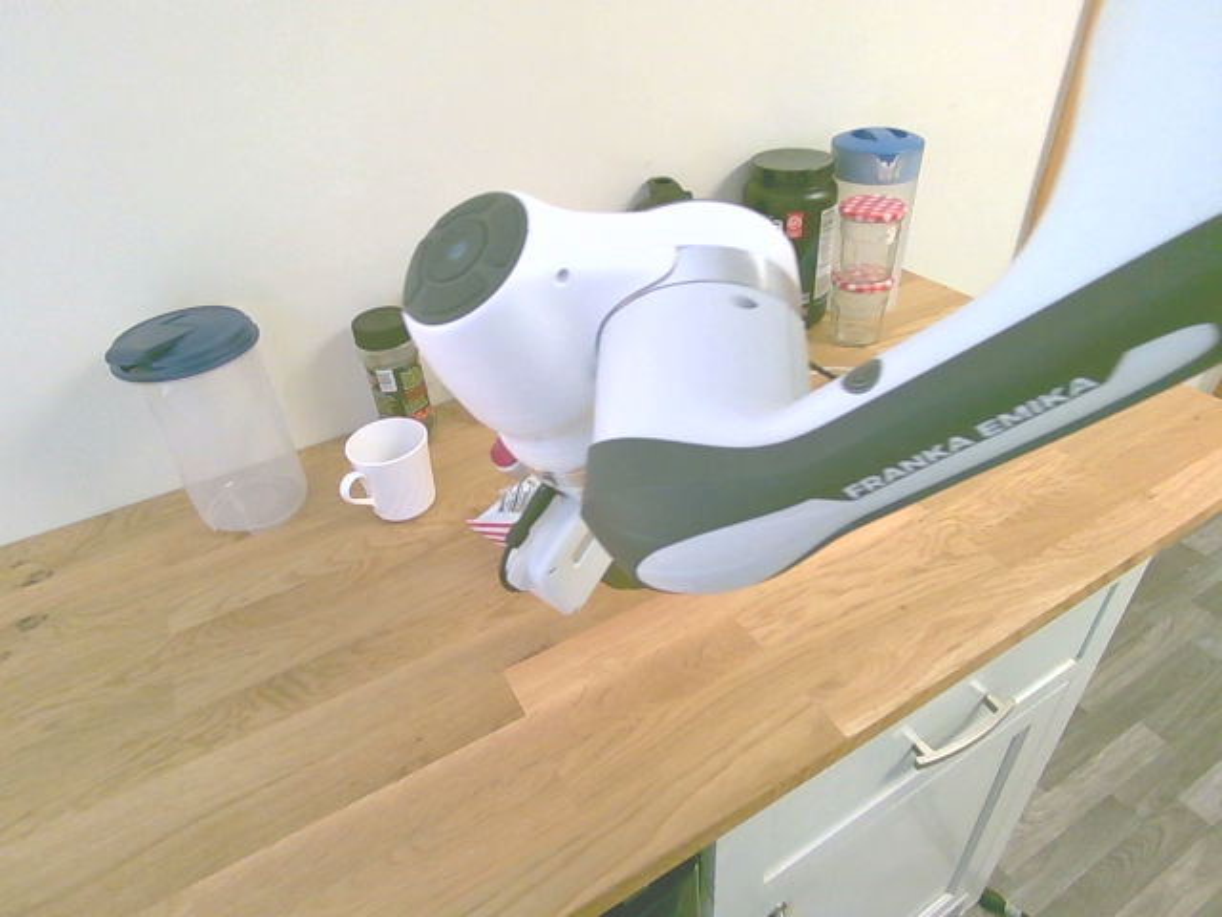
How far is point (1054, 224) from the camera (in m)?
0.216
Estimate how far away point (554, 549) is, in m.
0.452
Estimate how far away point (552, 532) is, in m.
0.453
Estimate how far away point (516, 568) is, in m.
0.452
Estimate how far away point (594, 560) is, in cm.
49.7
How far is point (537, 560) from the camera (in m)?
0.449
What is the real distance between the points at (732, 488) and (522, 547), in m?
0.209
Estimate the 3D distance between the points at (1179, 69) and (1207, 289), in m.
0.058
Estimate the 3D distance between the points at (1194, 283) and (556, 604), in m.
0.366
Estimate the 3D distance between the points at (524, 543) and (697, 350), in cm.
19.6
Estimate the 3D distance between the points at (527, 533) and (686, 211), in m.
0.209
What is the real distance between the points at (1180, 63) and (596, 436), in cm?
21.8
